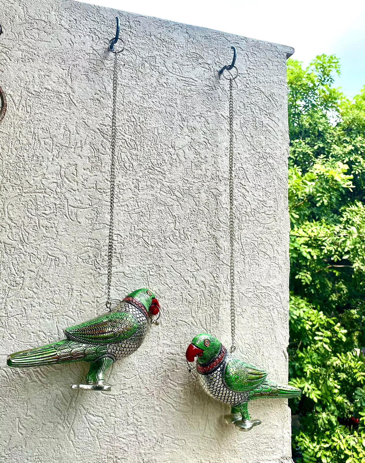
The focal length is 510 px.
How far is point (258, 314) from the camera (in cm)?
92.7
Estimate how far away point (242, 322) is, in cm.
91.5
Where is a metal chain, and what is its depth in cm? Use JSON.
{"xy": [232, 219], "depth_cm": 93.2}
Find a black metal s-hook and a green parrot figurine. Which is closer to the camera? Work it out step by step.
Black metal s-hook: pixel (116, 39), depth ~ 87.9 cm
Green parrot figurine: pixel (98, 339), depth ~ 77.1 cm
Comparison: 77.1 < 87.9
Answer: green parrot figurine
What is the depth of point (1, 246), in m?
0.814
